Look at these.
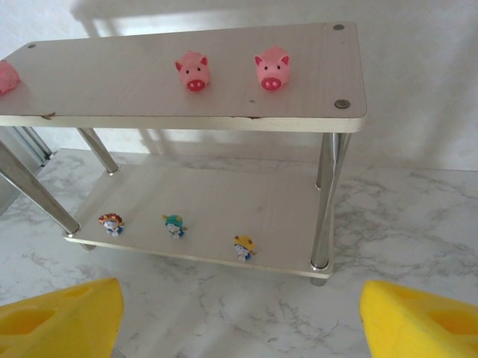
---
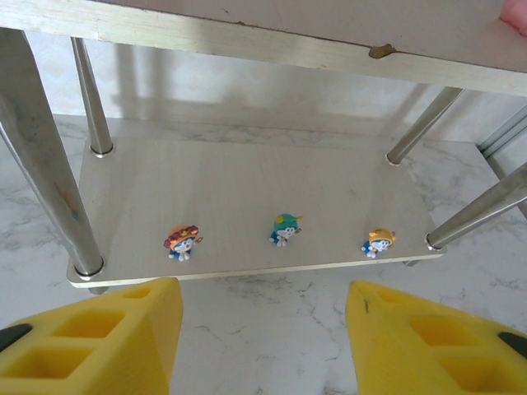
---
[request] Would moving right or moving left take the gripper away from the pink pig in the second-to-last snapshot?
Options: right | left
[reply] right
